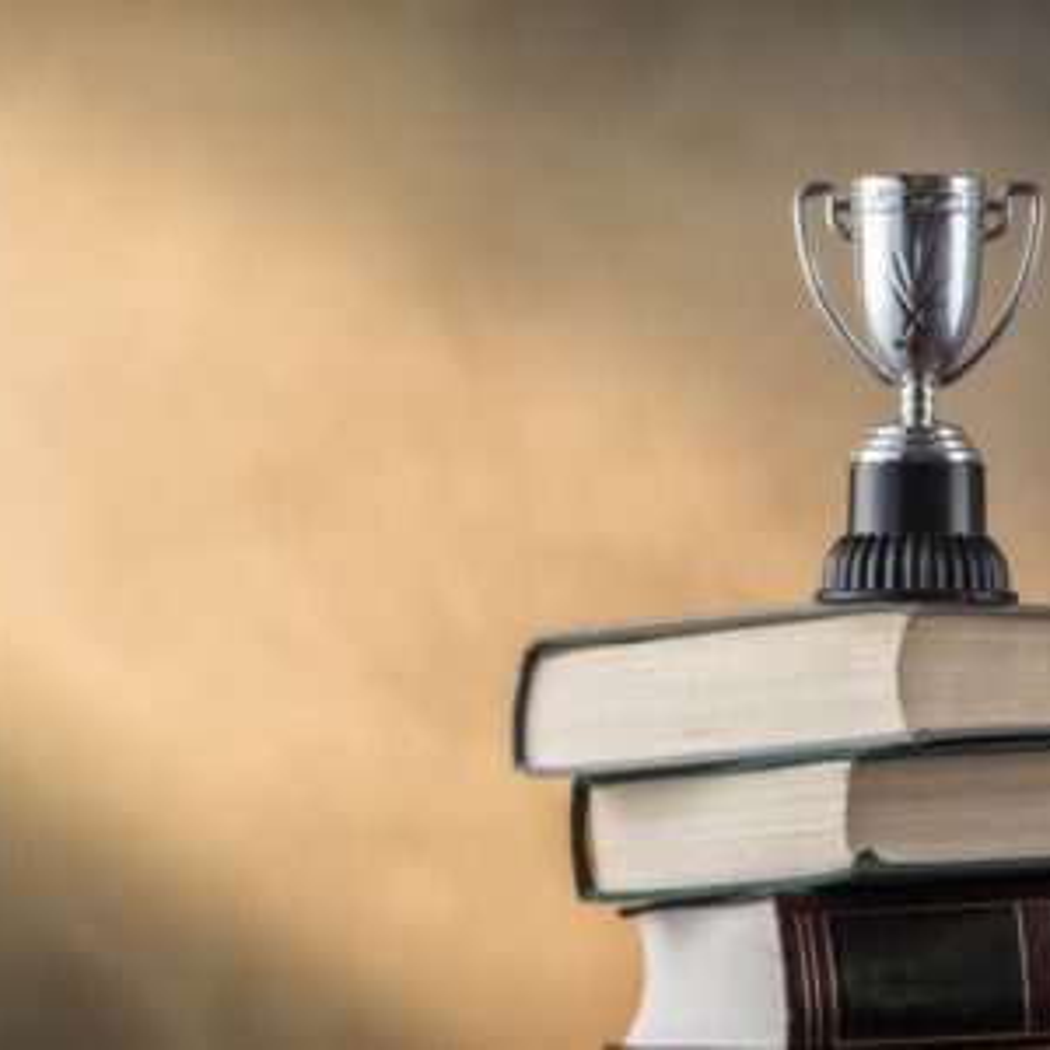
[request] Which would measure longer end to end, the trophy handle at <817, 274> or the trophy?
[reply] It's the trophy.
